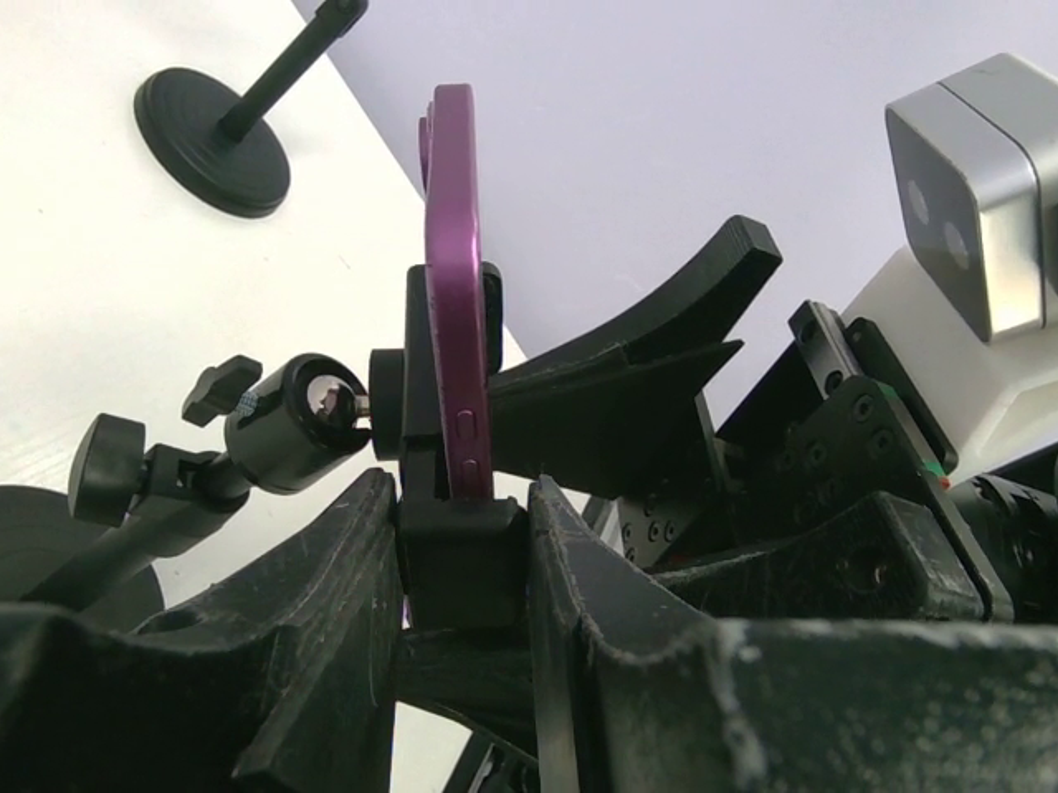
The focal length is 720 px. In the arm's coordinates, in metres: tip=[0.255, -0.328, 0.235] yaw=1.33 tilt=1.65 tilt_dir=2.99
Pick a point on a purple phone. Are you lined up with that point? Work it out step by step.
Purple phone: at (447, 124)
Going straight down, the gripper lands at: (8, 743)
Error right in the picture ≈ -0.050 m (measured parallel to the ground, though from here the point appears right of the landing spot)
Error up in the picture ≈ 0.027 m
Picture right, in the arm's axes = (cos(yaw), sin(yaw)) = (cos(1.33), sin(1.33)) = (0.238, 0.971)
Picture up, in the arm's axes = (-sin(yaw), cos(yaw)) = (-0.971, 0.238)
Move = error right · picture right + error up · picture up = -0.050 · (0.238, 0.971) + 0.027 · (-0.971, 0.238) = (-0.038, -0.042) m
Target = tip + move = (0.255, -0.328) + (-0.038, -0.042) = (0.217, -0.370) m
Length of the move = √((-0.038)² + (-0.042)²) = 0.057 m
Lined up (within 0.02 m)? 0.057 ≥ 0.02, so no
